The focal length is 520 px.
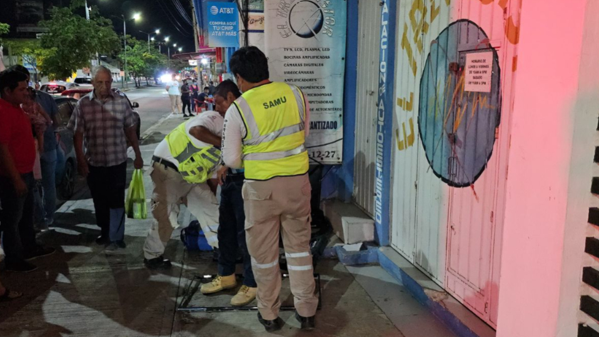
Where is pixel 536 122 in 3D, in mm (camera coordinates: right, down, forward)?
(966, -189, 2201)

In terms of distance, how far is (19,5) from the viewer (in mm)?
62389

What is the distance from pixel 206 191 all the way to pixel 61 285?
152 cm

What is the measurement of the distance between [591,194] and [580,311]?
1.56 feet

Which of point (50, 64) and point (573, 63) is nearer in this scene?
point (573, 63)

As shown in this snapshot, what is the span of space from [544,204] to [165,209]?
136 inches

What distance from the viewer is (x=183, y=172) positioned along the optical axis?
4534 millimetres

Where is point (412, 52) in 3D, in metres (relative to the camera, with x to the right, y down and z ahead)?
(0.93, -0.96, 4.38)

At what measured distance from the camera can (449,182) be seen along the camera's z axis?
3844 mm

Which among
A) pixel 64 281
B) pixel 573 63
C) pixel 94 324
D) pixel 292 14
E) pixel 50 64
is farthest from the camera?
pixel 50 64

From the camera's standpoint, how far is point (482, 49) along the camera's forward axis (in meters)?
3.38

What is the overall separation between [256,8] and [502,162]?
8.73 meters

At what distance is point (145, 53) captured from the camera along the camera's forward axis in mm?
74594

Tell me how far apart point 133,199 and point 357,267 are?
238 cm

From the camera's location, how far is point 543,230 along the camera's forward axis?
7.16 ft

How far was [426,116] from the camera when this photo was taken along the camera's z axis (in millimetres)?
4145

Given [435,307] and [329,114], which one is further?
[329,114]

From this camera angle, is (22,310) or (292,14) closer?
(22,310)

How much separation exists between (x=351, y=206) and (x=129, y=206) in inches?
94.2

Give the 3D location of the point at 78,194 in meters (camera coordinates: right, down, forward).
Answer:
(-3.56, 0.41, 8.14)

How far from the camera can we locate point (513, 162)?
2.39m

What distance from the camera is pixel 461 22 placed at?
11.9 feet

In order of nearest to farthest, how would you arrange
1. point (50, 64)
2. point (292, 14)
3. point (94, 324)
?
point (94, 324) < point (292, 14) < point (50, 64)
